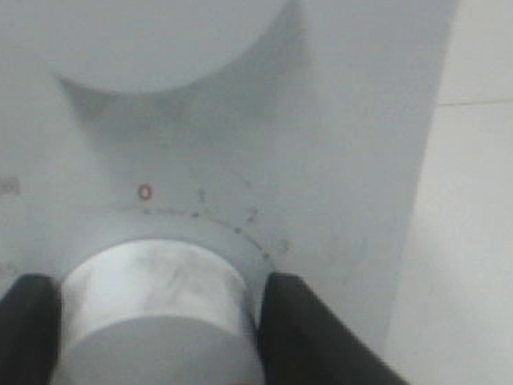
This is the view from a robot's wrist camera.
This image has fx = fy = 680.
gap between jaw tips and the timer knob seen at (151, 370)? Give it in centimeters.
1.4 cm
